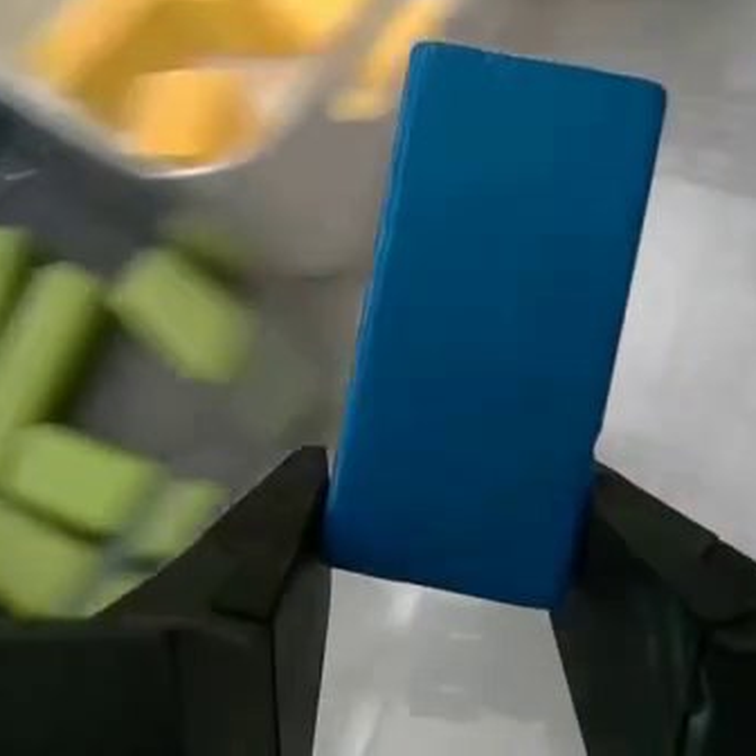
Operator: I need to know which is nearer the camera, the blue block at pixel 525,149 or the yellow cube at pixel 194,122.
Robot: the blue block
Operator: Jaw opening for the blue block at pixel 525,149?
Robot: roughly 2.7 cm
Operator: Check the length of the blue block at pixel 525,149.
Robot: roughly 5.9 cm
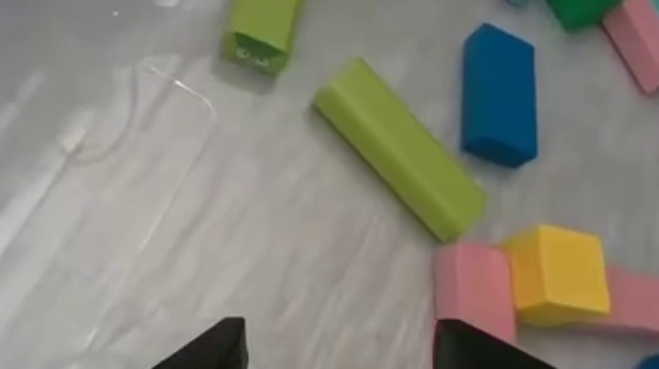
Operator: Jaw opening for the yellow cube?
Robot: roughly 3.3 cm
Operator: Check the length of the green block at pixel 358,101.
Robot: roughly 7.5 cm
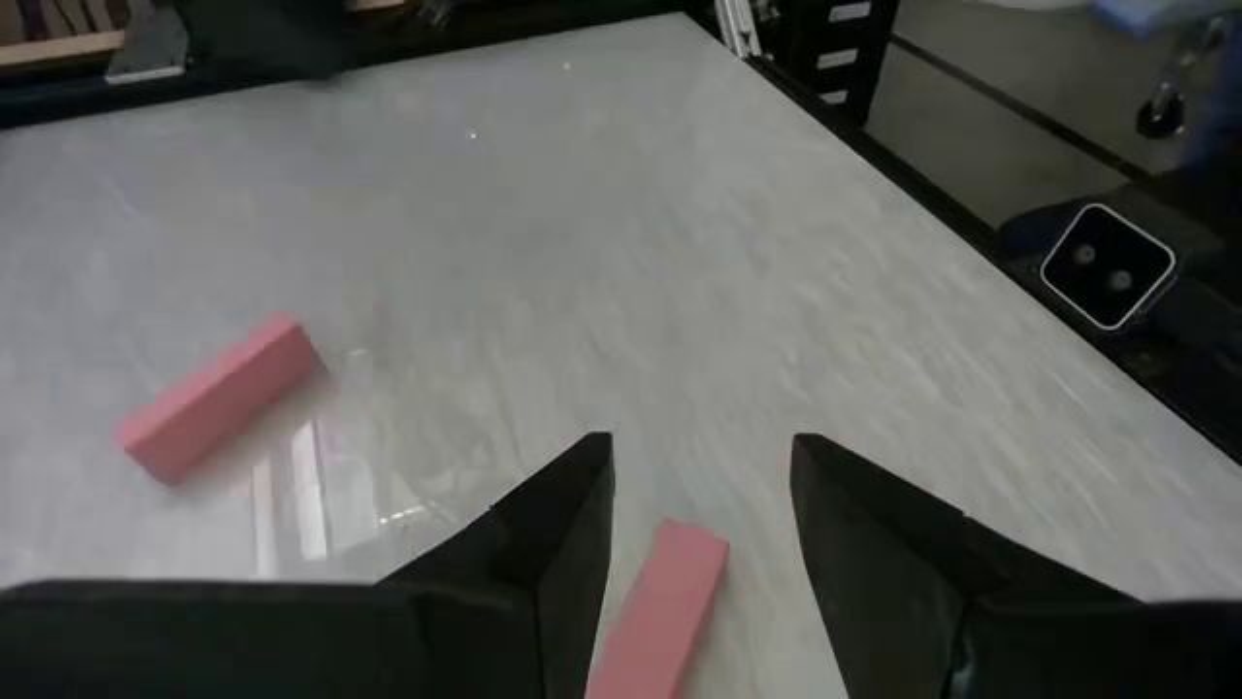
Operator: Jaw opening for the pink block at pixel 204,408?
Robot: roughly 2.7 cm
